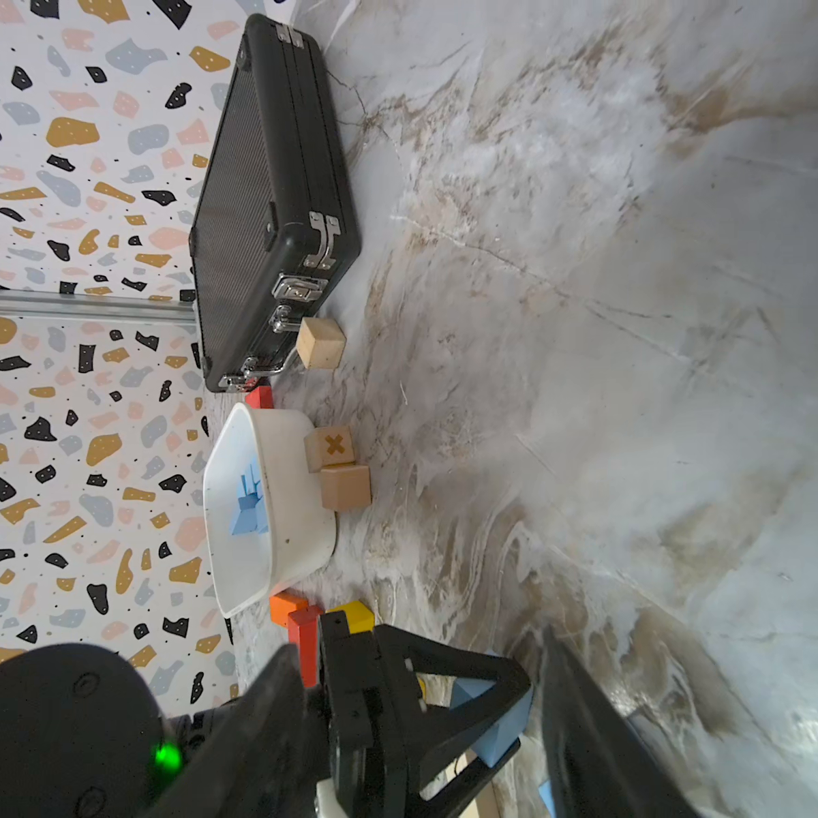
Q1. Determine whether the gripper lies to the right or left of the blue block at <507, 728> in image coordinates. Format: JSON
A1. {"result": "left"}

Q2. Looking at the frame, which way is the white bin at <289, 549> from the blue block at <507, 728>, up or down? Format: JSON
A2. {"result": "up"}

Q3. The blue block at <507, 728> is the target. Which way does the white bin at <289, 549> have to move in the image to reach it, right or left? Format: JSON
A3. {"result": "right"}

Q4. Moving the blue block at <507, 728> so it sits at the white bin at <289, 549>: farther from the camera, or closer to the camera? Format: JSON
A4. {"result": "farther"}

